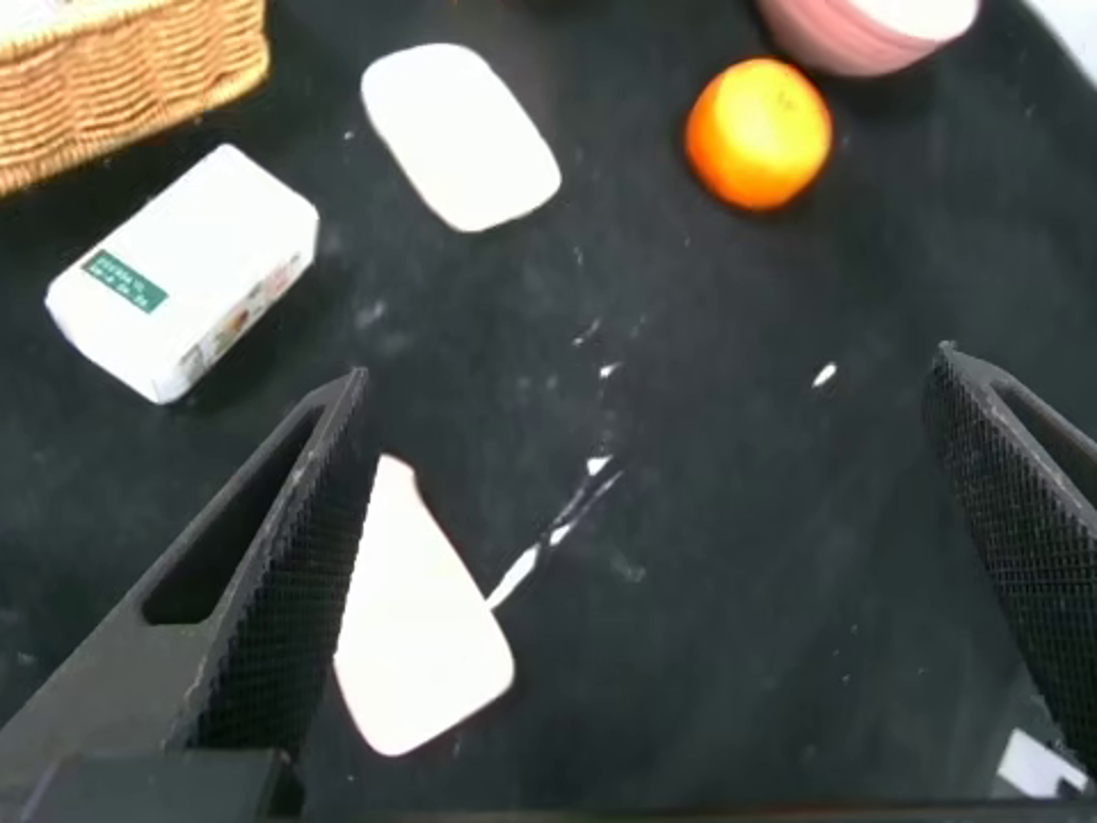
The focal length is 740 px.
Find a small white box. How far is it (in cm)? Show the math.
Pixel: (181, 277)
Opposite edges: (95, 361), (276, 180)
Apparent size = √((276 − 95)² + (361 − 180)²) = 256 px
True size ≈ 8.4 cm
Distance = focal length × true size ÷ apparent size = 740 × 8.4 ÷ 256 = 24.3 cm
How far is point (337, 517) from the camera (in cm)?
10.1
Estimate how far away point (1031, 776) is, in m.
0.365
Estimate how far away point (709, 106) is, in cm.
37.6
